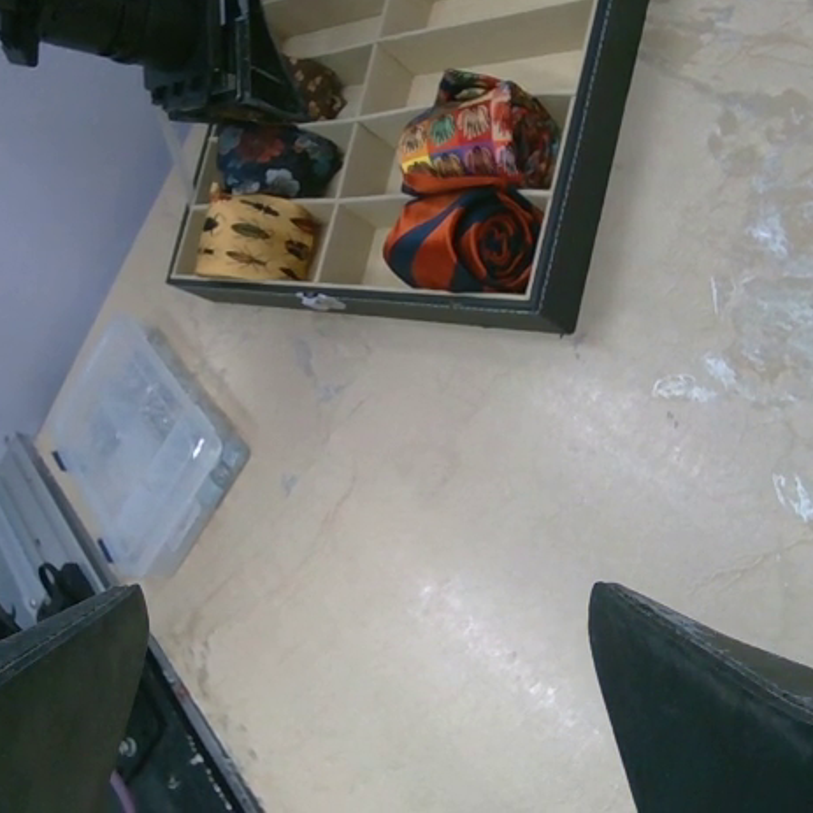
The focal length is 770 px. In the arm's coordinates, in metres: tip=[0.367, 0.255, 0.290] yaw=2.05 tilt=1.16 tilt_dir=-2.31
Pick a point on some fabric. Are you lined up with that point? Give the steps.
Fabric: pixel (460, 243)
Where the gripper would land if lowered straight down: (728, 617)
Error right in the image: about -0.088 m
Error up in the image: about 0.191 m
Image right, in the arm's axes = (cos(yaw), sin(yaw)) = (cos(2.05), sin(2.05)) = (-0.461, 0.887)
Image up, in the arm's axes = (-sin(yaw), cos(yaw)) = (-0.887, -0.461)
Move = error right * image right + error up * image up = -0.088 * (-0.461, 0.887) + 0.191 * (-0.887, -0.461) = (-0.129, -0.166) m
Target = tip + move = (0.367, 0.255) + (-0.129, -0.166) = (0.238, 0.089) m
Length of the move = sqrt((-0.129)^2 + (-0.166)^2) = 0.210 m
Lined up (within 0.02 m)? 0.210 >= 0.02, so no
